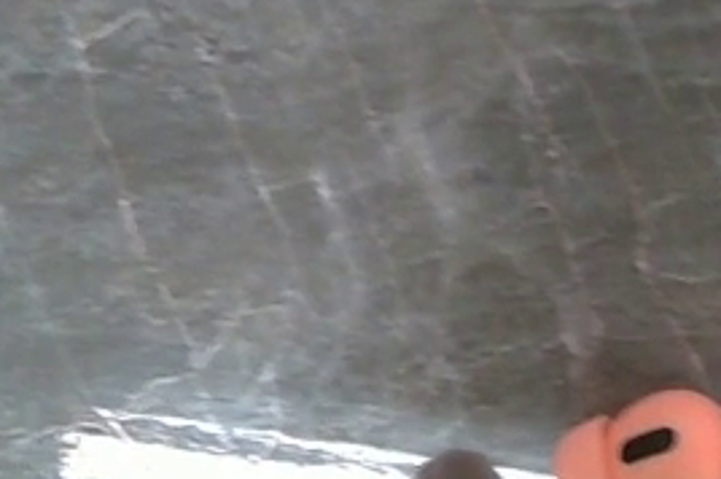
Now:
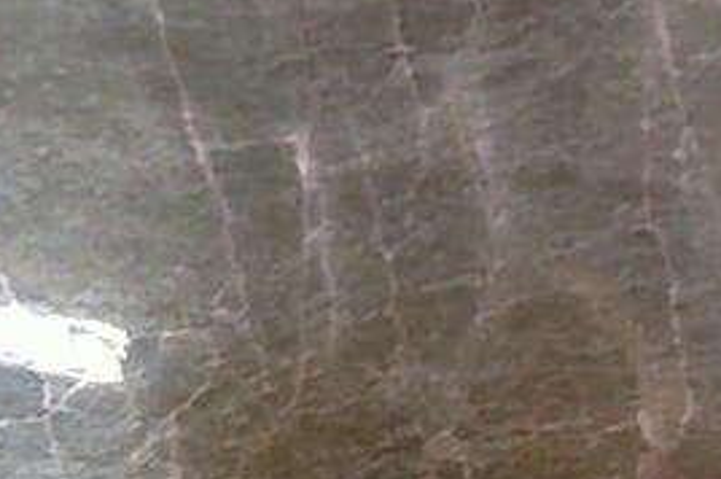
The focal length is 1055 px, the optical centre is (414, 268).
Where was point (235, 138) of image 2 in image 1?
[285, 184]
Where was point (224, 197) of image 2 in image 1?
[284, 221]
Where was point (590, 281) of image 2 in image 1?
[514, 246]
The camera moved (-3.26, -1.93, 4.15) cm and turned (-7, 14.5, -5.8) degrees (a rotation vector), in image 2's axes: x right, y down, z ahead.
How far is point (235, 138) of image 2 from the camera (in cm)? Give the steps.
Match in image 1: (285, 184)
Lens distortion: small
With the camera's turn undone = (285, 184) rotated by (7, -14.5, 5.8) degrees = (11, 14)
Parallax in x = 11 - 235 = -224 px
Pixels from centre = 11 - 414 = -403 px
Depth = (focal length × move right - pixels from centre × move ahead) / parallax = (1055 × (-3.26) - (-403) × 4.15) / (-224) = (-3439.3 - (-1672.45)) / (-224) = -1766.85 / (-224) = 7.9 cm
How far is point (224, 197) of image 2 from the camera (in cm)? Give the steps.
Match in image 1: (284, 221)
Lens distortion: small
With the camera's turn undone = (284, 221) rotated by (7, -14.5, 5.8) degrees = (7, 54)
Parallax in x = 7 - 224 = -217 px
Pixels from centre = 7 - 414 = -407 px
Depth = (focal length × move right - pixels from centre × move ahead) / parallax = (1055 × (-3.26) - (-407) × 4.15) / (-217) = (-3439.3 - (-1689.05)) / (-217) = -1750.25 / (-217) = 8.1 cm
